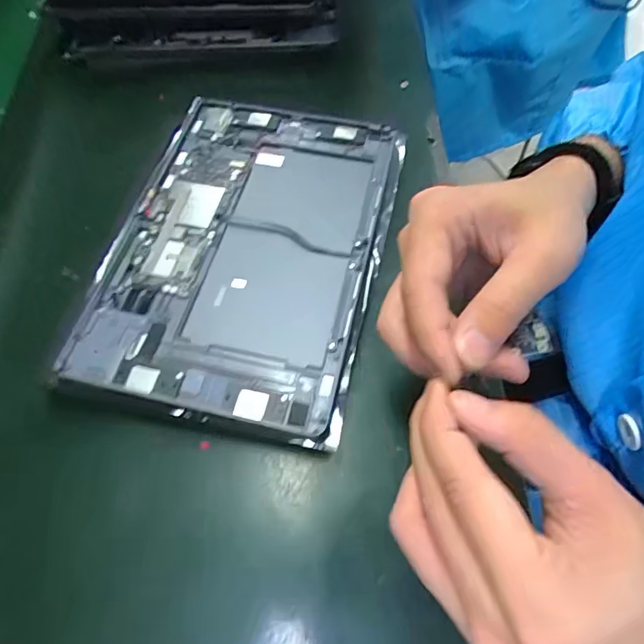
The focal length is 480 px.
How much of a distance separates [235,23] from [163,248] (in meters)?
0.238

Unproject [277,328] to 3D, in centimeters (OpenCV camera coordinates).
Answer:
(-2.8, 0.4, 30.1)

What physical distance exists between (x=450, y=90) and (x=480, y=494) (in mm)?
666

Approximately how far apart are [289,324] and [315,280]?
0.038 meters

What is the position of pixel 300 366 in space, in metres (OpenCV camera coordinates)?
(-0.013, 0.027, 0.288)

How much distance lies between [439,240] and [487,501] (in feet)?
0.356

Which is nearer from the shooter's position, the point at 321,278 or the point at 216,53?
the point at 321,278

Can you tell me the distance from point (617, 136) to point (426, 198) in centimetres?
14.4

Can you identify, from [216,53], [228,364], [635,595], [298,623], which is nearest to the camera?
[635,595]

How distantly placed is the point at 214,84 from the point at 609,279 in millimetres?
385

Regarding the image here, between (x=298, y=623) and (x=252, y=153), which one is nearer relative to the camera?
(x=298, y=623)

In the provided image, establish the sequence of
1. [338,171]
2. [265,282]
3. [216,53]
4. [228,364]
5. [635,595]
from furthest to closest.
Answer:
[216,53]
[338,171]
[265,282]
[228,364]
[635,595]

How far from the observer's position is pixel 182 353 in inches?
11.49

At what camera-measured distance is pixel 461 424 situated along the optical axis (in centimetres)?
18.2

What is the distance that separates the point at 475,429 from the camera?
0.180 metres

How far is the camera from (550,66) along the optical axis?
68.9cm

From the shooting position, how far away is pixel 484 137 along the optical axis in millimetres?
792

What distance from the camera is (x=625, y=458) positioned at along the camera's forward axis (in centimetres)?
27.6

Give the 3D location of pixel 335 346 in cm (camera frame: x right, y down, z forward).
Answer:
(0.8, 1.5, 29.2)

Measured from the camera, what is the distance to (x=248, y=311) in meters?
0.307

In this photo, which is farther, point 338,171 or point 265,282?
point 338,171

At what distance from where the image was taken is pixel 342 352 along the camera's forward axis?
29.1 centimetres

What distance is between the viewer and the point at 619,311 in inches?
10.52
